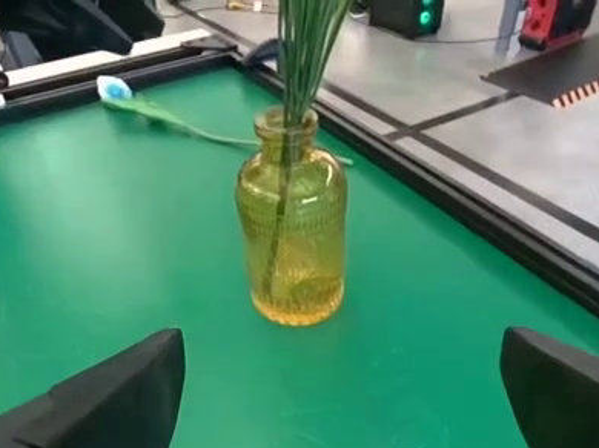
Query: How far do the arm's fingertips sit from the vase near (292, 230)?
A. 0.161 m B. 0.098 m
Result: A.
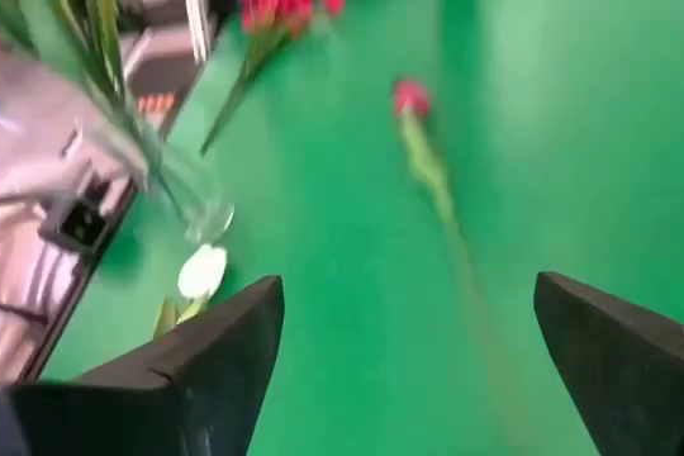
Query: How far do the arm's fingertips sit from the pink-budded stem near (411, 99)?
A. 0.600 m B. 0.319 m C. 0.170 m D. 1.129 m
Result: B.
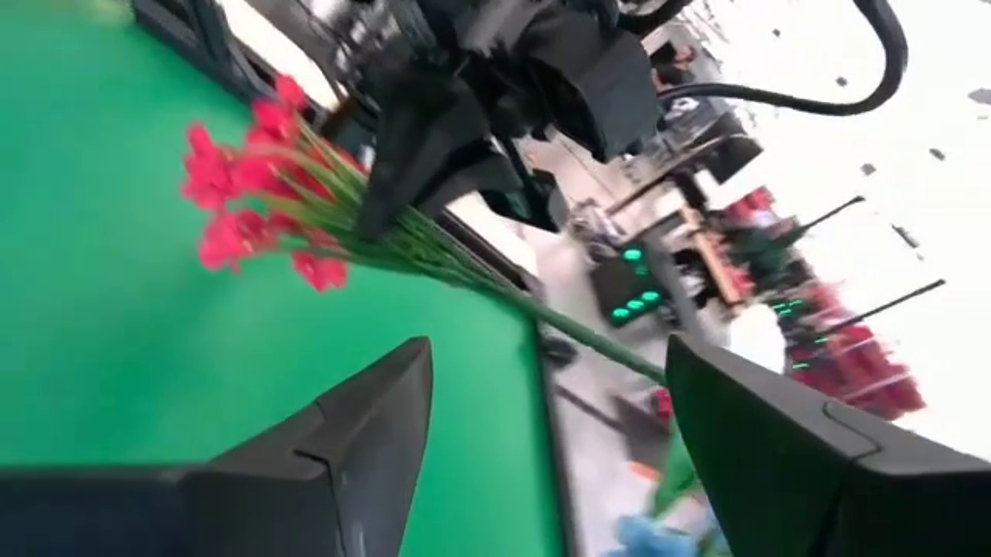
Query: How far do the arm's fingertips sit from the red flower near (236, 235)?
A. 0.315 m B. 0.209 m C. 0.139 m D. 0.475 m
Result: B.
